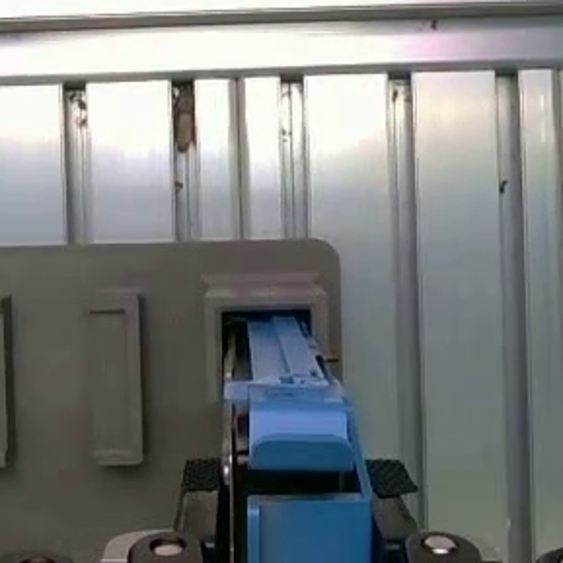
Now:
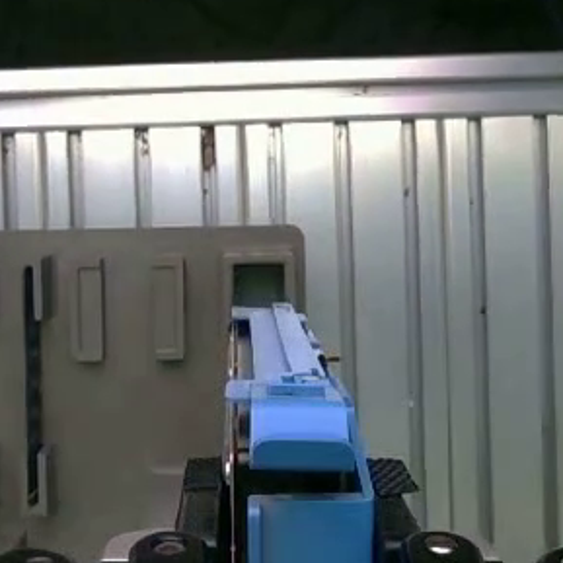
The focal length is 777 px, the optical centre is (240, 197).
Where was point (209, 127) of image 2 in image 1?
[185, 82]
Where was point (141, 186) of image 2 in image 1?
[74, 176]
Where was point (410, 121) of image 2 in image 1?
[508, 73]
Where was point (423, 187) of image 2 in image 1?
[531, 180]
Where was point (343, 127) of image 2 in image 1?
[402, 83]
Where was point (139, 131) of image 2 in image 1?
[72, 89]
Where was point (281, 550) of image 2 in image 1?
moved
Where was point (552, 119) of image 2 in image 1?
out of view
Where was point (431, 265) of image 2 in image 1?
[544, 306]
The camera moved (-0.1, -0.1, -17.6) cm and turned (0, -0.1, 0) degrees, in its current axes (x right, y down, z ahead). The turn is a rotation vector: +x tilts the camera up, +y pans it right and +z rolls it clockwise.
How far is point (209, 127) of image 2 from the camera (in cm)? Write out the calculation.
In image 1: (185, 82)
Lens distortion: small
Without the rotation = (185, 82) rotated by (0, 0.1, 0) degrees = (186, 82)
Shift in y = 82 − 127 = -45 px
Pixels from centre = 82 − 197 = -115 px
Depth = (focal length × move down − pixels from centre × move ahead) ÷ shift = (777 × (-0.1) − (-115) × (-17.6)) ÷ (-45) = (-77.7 − 2024) ÷ (-45) = -2101.7 ÷ (-45) = 46.7 cm
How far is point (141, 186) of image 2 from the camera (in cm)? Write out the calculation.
In image 1: (74, 176)
Lens distortion: small
Without the rotation = (74, 176) rotated by (0, 0.1, 0) degrees = (75, 176)
Shift in x = 75 − 141 = -66 px
Pixels from centre = 75 − 240 = -165 px
Depth = (focal length × move right − pixels from centre × move ahead) ÷ shift = (777 × (-0.1) − (-165) × (-17.6)) ÷ (-66) = (-77.7 − 2904) ÷ (-66) = -2981.7 ÷ (-66) = 45.2 cm
